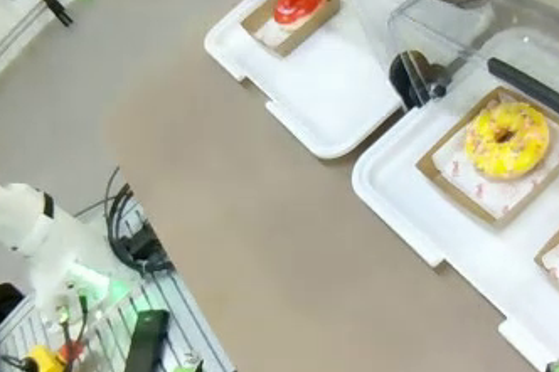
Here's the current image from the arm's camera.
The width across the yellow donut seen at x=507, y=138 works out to 9.3 centimetres.
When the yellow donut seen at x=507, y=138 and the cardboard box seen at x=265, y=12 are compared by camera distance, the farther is the cardboard box.
